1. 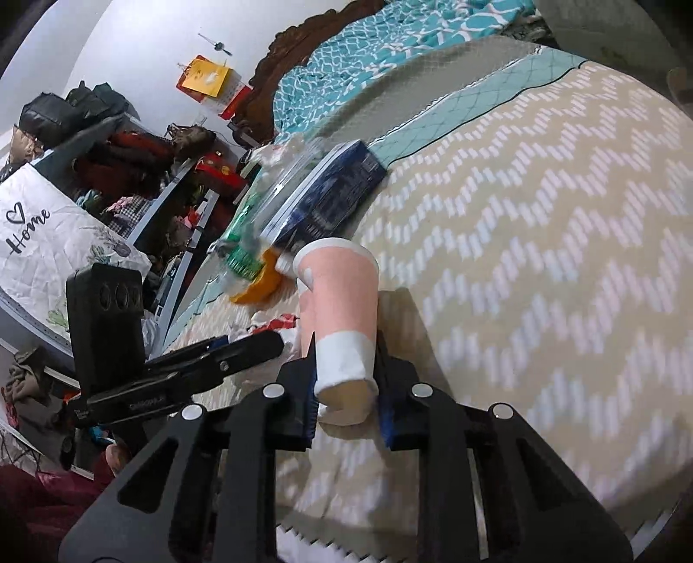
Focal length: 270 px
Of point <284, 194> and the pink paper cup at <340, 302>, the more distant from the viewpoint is point <284, 194>.
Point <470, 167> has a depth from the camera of 16cm.
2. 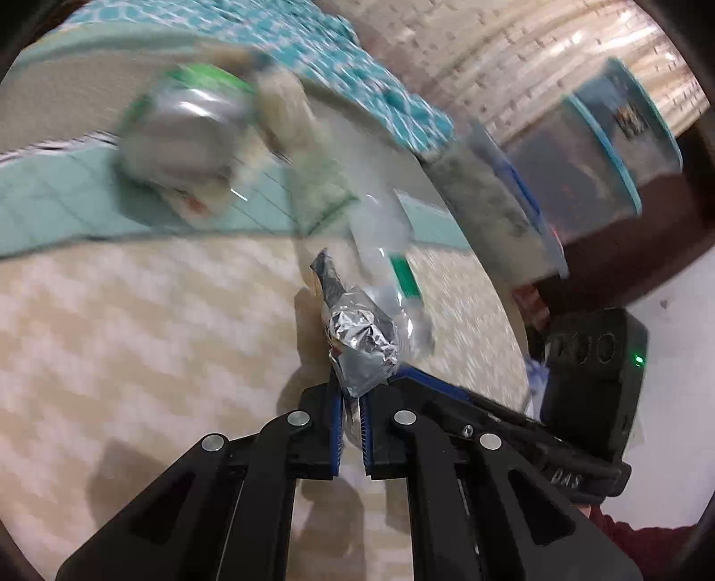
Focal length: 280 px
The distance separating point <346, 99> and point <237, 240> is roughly 39cm.
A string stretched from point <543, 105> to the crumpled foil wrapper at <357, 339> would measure 143cm.
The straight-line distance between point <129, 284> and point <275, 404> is 9cm.
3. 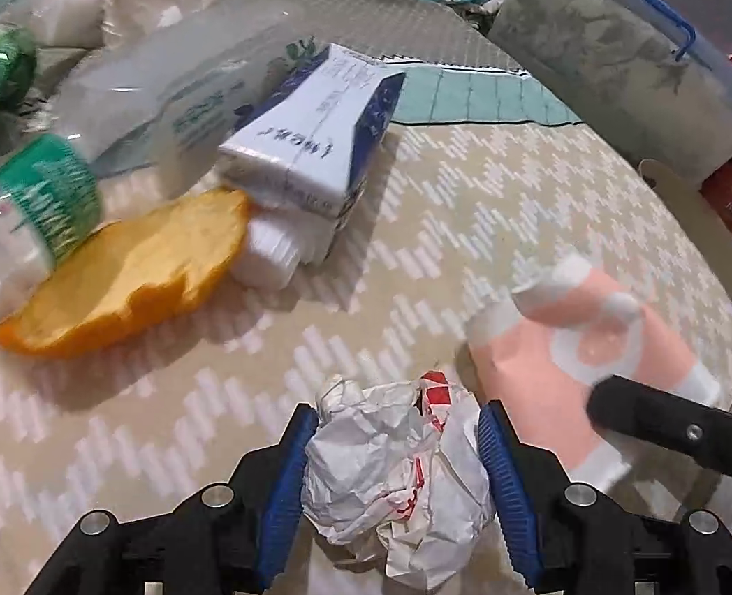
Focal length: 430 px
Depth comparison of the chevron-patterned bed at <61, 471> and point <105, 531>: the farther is the chevron-patterned bed at <61, 471>.
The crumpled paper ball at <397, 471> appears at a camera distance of 10cm.
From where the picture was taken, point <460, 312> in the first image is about 12cm away.
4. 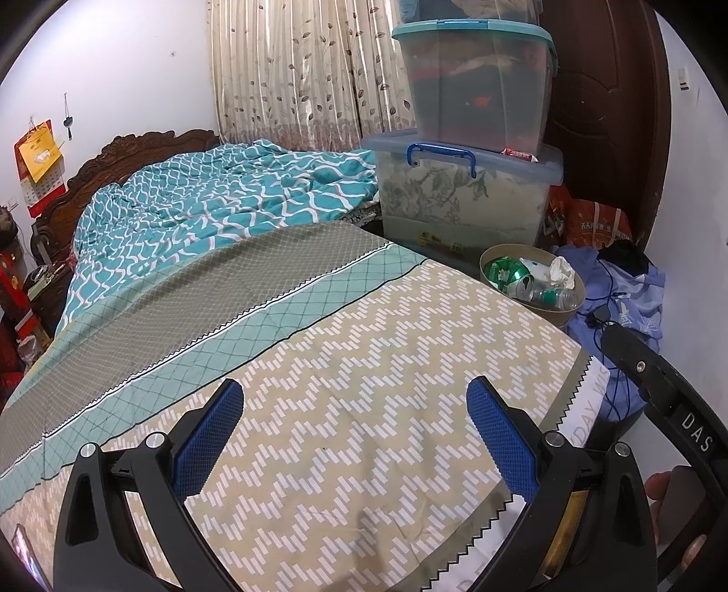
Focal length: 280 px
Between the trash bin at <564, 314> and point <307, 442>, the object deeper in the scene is the trash bin at <564, 314>.
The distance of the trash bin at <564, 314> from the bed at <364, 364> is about 33cm.
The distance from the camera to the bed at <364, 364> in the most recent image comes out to 30cm.
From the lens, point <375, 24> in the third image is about 35cm away.
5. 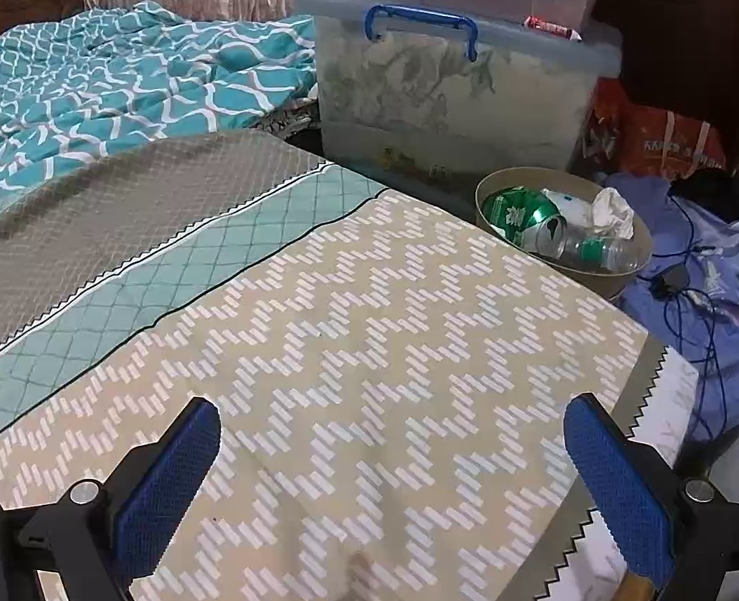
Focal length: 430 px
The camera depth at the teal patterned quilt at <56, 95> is 83cm.
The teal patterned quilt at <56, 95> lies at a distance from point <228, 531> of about 120cm.
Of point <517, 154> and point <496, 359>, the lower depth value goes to point <496, 359>.
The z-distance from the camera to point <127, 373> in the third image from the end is 13cm.
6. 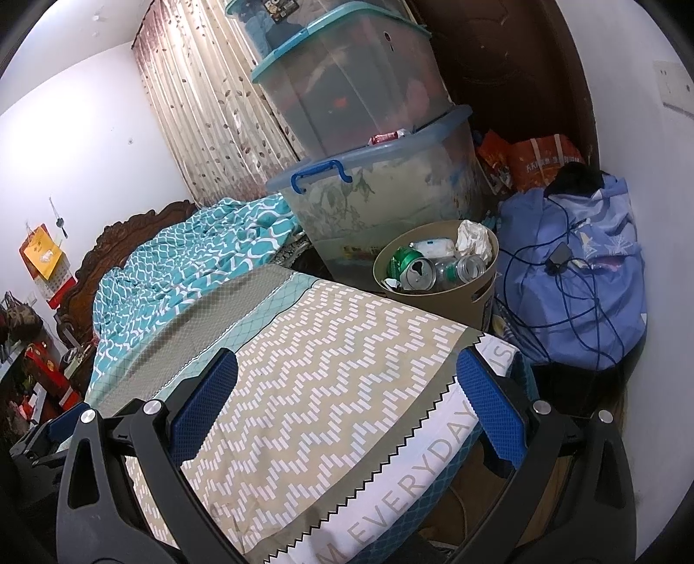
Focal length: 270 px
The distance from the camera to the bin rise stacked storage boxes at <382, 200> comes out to 53cm.
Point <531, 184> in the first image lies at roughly 12cm from the camera.
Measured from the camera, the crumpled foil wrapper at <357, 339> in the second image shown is 9cm away.
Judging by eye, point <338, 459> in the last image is 19cm from the camera.
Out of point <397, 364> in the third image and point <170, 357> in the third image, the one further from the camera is point <397, 364> in the third image.
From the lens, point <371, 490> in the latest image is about 16cm away.
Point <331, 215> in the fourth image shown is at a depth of 66cm.
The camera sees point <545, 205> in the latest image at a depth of 60cm.
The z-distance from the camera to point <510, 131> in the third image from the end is 44cm.
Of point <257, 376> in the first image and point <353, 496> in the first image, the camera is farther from point <257, 376> in the first image.
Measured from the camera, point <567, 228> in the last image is 53cm away.
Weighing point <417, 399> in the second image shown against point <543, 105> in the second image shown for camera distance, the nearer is point <417, 399> in the second image shown.
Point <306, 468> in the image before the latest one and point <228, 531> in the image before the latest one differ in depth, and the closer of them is point <228, 531> in the image before the latest one.
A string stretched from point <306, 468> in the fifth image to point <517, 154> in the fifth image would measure 49cm.
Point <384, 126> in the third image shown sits 18cm from the camera.
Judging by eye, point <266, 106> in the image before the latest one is 62cm from the camera.
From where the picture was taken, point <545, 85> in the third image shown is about 55cm away.
